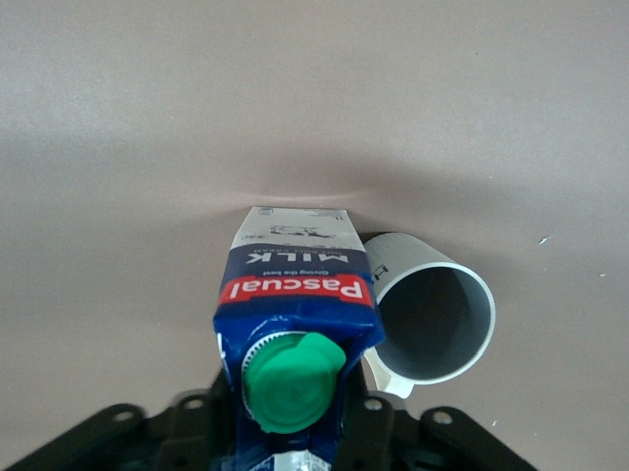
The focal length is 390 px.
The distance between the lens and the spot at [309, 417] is 12.2 cm.
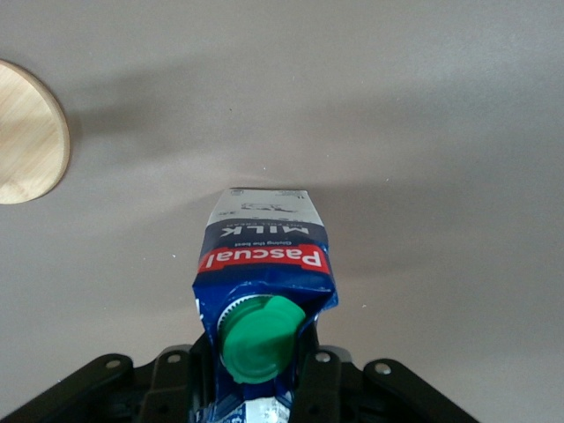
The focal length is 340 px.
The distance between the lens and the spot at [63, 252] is 32.6 cm.
